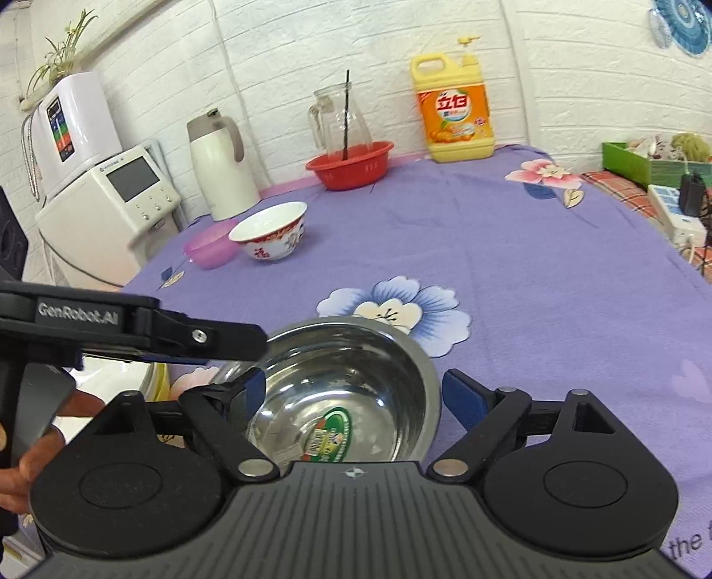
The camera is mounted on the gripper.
[INFO] the spot at [544, 453] distance to camera: 5.5 cm.
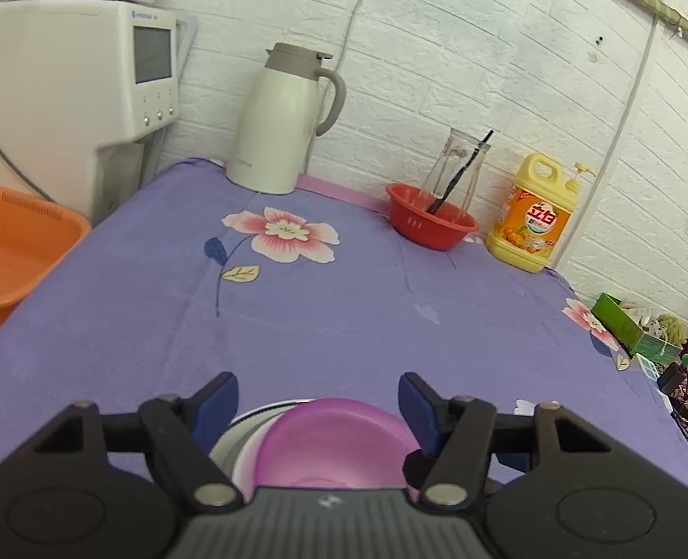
[INFO] the spot at [94, 173] distance to camera: 52.3 cm.
